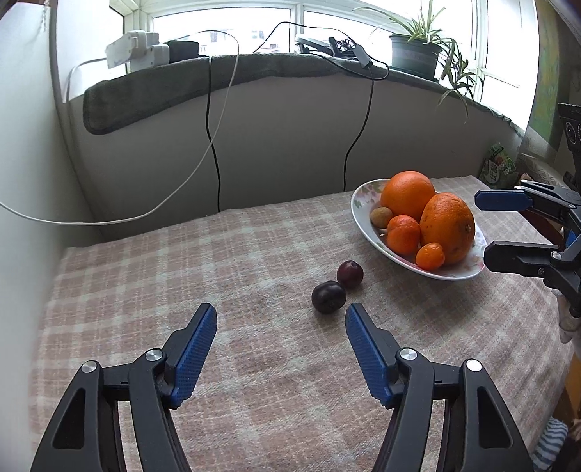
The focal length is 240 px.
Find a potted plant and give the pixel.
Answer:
(414, 51)

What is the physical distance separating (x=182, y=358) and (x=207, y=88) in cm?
34.7

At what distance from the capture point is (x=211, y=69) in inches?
10.76

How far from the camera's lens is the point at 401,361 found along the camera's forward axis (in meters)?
0.069

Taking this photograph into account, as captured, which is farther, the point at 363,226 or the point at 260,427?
the point at 363,226

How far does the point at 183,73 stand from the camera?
0.265m

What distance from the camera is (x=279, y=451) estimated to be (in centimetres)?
10.4

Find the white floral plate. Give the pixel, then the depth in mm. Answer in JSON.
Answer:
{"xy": [358, 198], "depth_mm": 269}

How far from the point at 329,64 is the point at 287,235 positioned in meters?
0.304

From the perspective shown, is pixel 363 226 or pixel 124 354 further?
pixel 363 226

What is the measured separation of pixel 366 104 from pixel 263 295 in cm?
40.2

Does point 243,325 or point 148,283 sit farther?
point 148,283

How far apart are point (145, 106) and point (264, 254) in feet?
0.942

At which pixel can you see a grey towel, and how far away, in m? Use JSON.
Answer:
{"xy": [202, 75], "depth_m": 0.274}

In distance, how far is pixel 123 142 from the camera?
0.289 m

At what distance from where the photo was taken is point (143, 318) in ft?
0.562

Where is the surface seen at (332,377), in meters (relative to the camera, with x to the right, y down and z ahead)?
(0.031, 0.100, 0.147)

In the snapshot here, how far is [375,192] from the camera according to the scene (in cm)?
29.1

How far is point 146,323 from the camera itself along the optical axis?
0.168m

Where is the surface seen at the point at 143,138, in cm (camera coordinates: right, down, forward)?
(-22.5, -15.4, 29.9)
